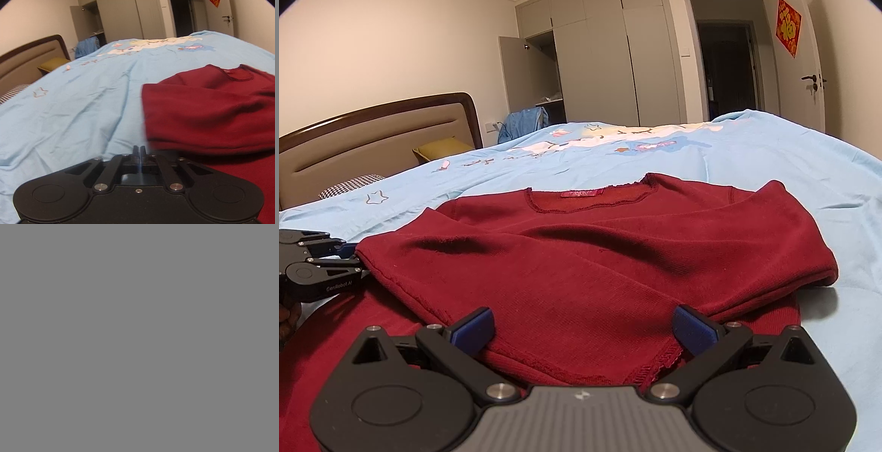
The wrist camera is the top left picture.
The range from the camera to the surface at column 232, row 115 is 12.3 cm.
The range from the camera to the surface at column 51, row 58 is 128.8 cm.
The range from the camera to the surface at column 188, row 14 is 284.2 cm.
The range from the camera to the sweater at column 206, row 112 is 13.3 cm.
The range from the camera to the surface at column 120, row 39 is 239.1 cm.
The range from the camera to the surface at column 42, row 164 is 13.9 cm.
